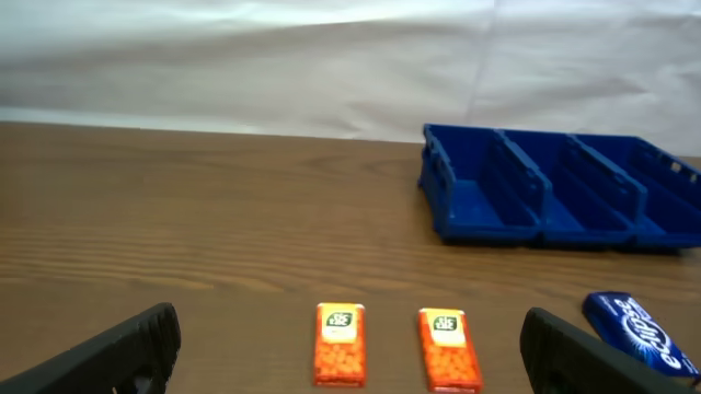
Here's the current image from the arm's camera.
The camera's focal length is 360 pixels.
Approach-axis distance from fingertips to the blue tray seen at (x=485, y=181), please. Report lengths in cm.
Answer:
Approximately 36.5 cm.
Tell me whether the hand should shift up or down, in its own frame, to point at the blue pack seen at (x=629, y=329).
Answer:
Down.
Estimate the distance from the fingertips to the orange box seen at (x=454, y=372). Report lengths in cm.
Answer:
Approximately 19.5 cm.
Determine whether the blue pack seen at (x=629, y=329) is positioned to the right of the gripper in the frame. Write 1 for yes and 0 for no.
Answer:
1
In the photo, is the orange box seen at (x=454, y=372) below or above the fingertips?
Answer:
Below.
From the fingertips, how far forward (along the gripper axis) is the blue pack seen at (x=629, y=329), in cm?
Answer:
Approximately 13.9 cm.
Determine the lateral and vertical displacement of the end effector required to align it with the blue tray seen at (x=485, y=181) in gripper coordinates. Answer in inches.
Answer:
Right by 6.4 in, down by 4.5 in.
